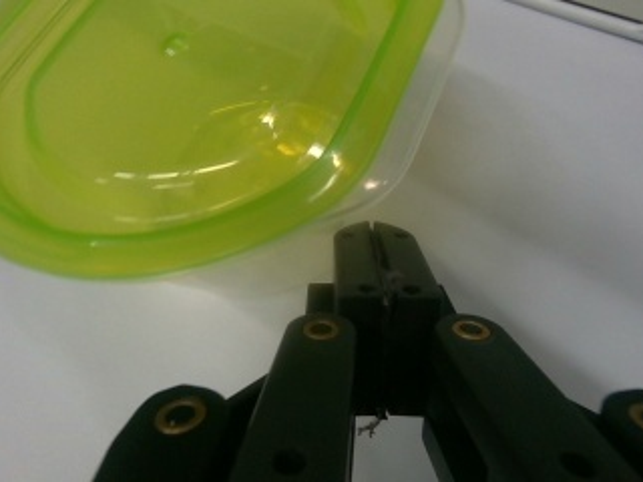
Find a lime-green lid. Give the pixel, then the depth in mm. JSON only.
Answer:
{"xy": [183, 131], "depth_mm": 153}

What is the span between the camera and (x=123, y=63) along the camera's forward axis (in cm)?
17.9

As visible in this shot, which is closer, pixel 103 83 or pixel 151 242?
pixel 151 242

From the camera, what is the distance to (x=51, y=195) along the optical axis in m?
0.154

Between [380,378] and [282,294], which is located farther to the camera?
[282,294]

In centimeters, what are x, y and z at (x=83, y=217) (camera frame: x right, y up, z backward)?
(-7.8, 0.8, -14.3)

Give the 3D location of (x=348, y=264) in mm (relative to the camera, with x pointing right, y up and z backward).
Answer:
(5, -5, -86)

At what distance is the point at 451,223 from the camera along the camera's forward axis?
0.415 feet

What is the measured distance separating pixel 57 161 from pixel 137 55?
5.5 centimetres

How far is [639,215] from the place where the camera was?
0.117 m

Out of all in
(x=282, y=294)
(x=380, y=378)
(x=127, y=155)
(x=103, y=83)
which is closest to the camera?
(x=380, y=378)

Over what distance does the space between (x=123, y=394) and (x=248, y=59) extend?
4.82 inches

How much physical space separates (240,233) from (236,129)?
46 millimetres

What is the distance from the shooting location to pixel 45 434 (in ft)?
0.405

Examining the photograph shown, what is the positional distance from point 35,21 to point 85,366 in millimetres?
168

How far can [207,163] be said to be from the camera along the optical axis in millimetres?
140

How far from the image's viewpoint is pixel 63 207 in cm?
14.9

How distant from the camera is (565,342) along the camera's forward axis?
10.8 centimetres
